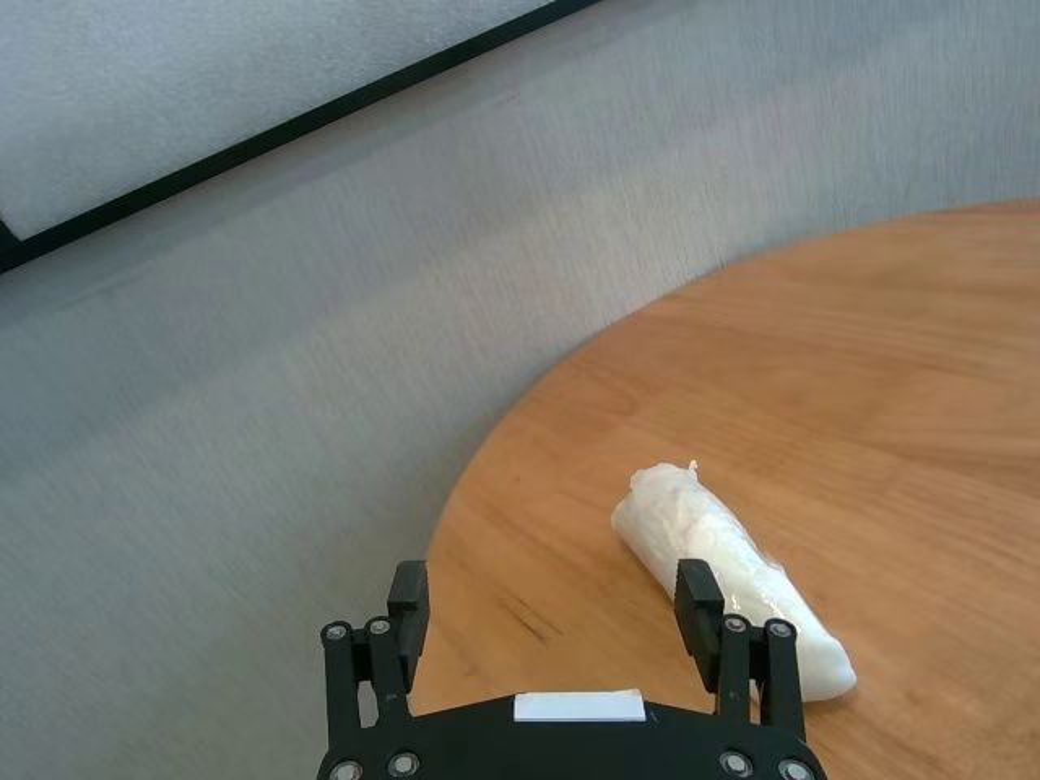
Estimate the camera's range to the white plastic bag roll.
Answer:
It's roughly 28.9 cm from the lens.
